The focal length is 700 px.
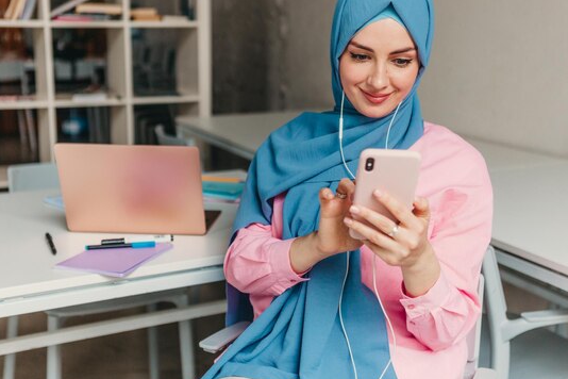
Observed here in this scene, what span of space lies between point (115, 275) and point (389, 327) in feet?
1.86

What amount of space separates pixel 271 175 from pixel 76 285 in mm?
466

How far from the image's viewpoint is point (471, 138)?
299cm

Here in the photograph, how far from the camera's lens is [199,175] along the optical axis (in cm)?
163

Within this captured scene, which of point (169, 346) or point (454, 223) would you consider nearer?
point (454, 223)

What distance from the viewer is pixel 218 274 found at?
62.6 inches

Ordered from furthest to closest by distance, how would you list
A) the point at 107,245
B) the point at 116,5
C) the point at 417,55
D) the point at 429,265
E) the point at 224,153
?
the point at 224,153 > the point at 116,5 > the point at 107,245 > the point at 417,55 > the point at 429,265

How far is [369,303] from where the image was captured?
134 centimetres

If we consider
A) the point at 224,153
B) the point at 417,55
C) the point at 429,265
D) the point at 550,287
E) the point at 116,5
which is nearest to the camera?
the point at 429,265

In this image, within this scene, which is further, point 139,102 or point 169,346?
point 139,102

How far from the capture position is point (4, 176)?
12.3 ft

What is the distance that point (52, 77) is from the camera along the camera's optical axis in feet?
11.8

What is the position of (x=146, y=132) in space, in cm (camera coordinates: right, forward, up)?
(-82, 418, 34)

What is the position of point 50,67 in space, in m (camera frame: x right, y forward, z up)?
(-1.20, 3.60, 0.63)

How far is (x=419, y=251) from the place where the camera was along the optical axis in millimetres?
1113

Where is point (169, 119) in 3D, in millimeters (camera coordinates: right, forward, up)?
(-689, 4216, 420)

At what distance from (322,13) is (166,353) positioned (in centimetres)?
226

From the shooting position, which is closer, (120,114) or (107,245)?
(107,245)

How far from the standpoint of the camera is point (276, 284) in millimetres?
1363

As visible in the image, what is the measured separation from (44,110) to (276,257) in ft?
8.94

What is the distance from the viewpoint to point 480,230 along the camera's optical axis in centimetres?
128

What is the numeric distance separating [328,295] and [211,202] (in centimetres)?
79

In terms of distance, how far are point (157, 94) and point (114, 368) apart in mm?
1810
